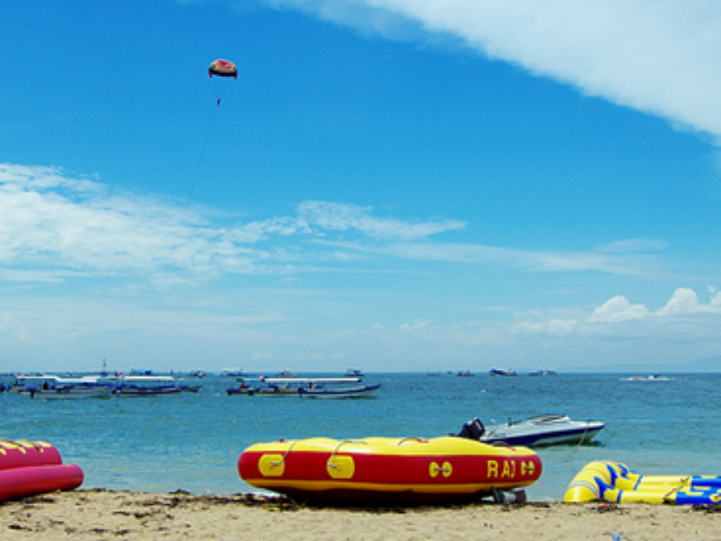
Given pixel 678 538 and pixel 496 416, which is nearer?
pixel 678 538

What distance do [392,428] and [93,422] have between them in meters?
14.2

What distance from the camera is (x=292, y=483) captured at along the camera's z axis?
38.3ft

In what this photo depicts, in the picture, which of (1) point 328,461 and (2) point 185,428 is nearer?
(1) point 328,461

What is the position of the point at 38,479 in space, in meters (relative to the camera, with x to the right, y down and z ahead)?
(-4.64, 2.99, 12.24)

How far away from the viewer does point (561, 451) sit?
2695 centimetres

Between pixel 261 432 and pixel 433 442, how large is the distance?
23.6 m

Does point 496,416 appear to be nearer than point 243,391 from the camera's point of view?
Yes

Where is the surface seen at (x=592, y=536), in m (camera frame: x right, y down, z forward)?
(2.54, 2.94, 10.16)

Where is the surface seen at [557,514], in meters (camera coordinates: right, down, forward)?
(2.48, 3.13, 11.70)

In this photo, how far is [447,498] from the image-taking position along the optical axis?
39.4ft

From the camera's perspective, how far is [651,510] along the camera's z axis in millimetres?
12340

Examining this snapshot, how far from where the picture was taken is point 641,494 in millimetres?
14003

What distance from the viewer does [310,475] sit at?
457 inches

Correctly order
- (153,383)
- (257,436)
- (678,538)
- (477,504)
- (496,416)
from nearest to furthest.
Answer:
(678,538), (477,504), (257,436), (496,416), (153,383)

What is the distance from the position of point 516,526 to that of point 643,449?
19.0m

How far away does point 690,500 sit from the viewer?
13622 mm

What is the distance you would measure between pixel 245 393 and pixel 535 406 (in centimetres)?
2525

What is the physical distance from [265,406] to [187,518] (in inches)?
1836

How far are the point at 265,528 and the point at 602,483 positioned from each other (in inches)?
250

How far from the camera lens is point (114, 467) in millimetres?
21326

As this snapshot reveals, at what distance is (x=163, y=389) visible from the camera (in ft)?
238

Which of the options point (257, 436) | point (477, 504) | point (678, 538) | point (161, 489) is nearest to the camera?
point (678, 538)
